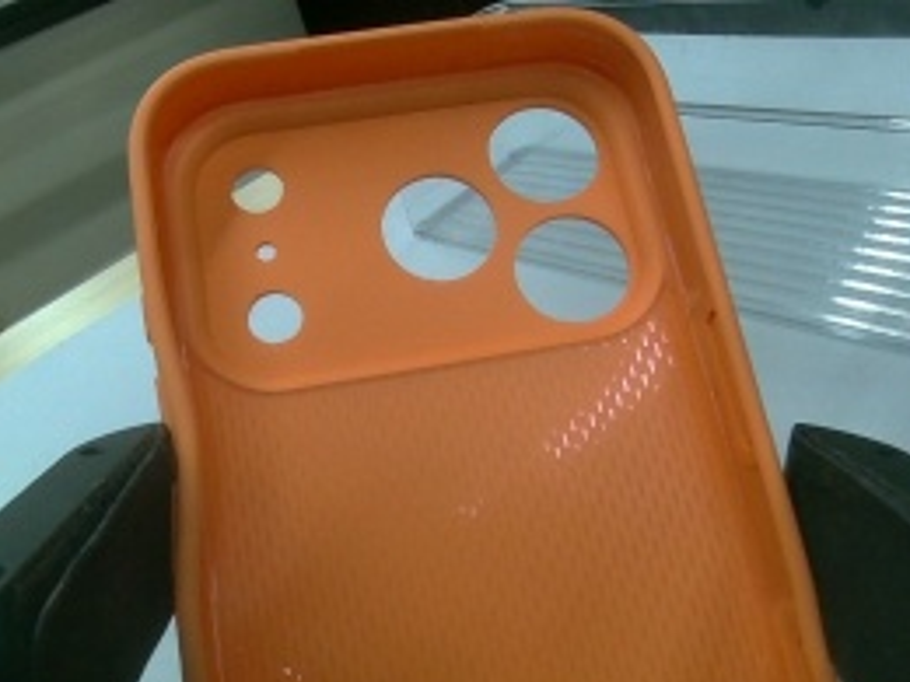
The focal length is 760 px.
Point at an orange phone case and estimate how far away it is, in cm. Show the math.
Location: (484, 526)
Endpoints: (180, 481), (765, 419)
Apparent size = √((765 - 180)² + (481 - 419)²) = 588 px
True size ≈ 6.8 cm
Depth = focal length · true size / apparent size = 760 · 6.8 / 588 = 8.8 cm
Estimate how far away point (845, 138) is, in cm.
33.6
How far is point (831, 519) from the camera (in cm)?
8.1
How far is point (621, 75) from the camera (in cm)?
10.2
